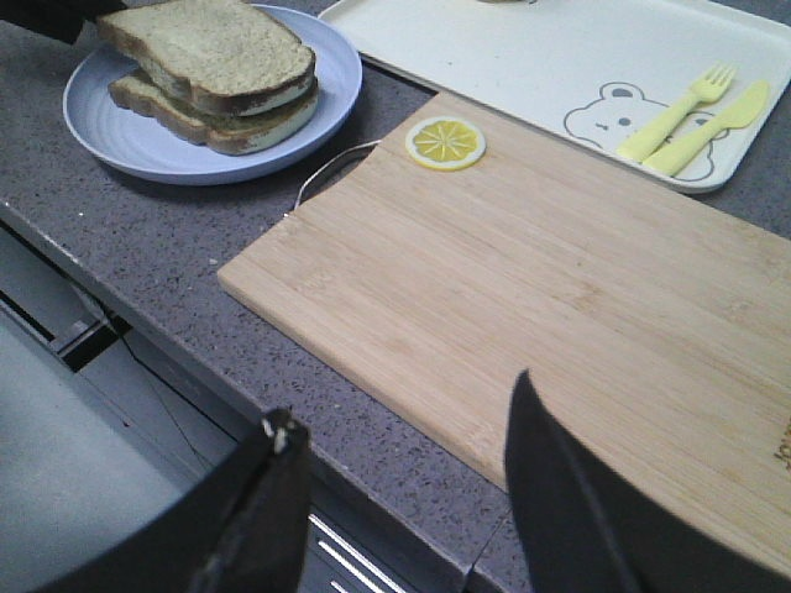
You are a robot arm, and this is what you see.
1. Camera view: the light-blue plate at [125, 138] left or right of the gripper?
left
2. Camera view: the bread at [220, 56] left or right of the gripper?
left
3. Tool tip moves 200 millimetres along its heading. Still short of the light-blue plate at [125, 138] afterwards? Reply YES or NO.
YES
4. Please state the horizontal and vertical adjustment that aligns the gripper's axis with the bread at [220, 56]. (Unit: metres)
0.129 to the left, 0.069 up
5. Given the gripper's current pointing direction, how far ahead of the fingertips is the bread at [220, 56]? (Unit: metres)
0.372
